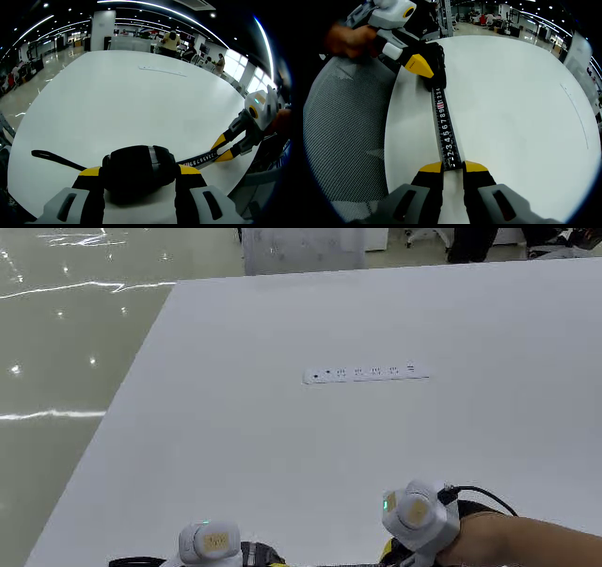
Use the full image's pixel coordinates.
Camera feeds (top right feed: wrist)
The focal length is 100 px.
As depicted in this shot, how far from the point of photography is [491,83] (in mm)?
198

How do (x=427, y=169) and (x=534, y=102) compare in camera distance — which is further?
(x=534, y=102)

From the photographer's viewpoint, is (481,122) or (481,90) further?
(481,90)

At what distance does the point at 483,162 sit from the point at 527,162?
76 millimetres

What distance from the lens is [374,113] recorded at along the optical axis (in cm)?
17.5

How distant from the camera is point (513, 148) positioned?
12.7 centimetres

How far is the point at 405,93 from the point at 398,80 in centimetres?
7.3

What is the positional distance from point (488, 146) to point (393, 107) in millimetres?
200

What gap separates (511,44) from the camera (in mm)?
349

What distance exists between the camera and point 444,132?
13.2 cm

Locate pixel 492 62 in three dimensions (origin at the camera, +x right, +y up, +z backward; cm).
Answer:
(11.4, 15.6, -24.4)

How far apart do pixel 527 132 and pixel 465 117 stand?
117 mm

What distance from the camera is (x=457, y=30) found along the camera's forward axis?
2596 mm

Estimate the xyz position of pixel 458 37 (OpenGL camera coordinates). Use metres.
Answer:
(0.021, 0.391, -0.386)

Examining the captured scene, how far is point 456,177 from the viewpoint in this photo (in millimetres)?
116

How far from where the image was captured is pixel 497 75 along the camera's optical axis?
21.0 cm

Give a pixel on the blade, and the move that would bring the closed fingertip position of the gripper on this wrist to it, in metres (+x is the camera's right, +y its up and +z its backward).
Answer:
[444, 123], offset (-0.019, 0.051, -0.013)

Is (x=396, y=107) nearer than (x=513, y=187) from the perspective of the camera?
No
